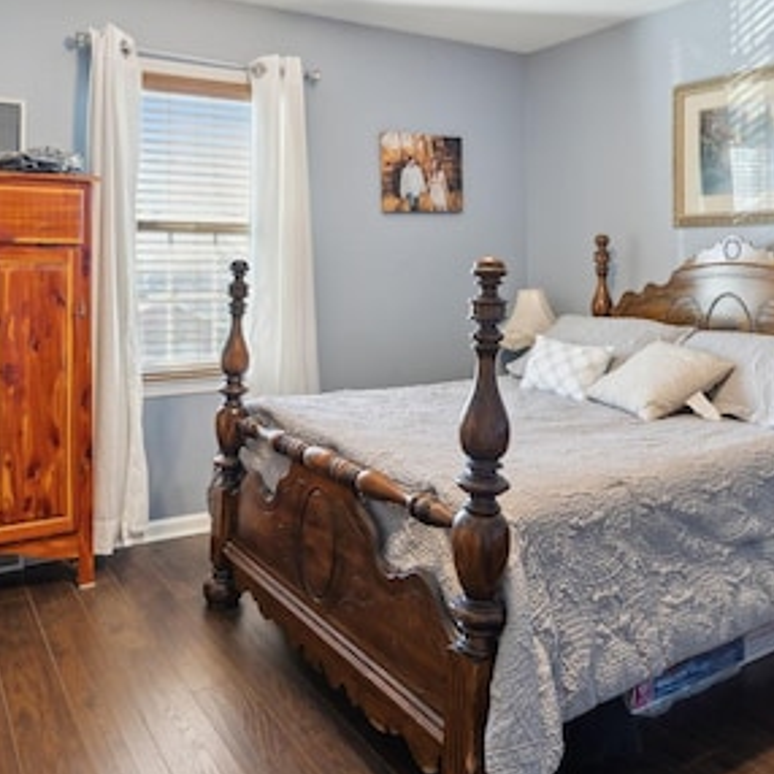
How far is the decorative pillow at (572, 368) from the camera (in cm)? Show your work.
Edges: (522, 357), (605, 374)
Real size ~ 36.1 cm
Apparent size = sqrt((605 - 522)**2 + (374 - 357)**2) = 85 px
Focal length ~ 790 px
Depth = focal length * real size / apparent size = 790 * 36.1 / 85 = 335.5 cm
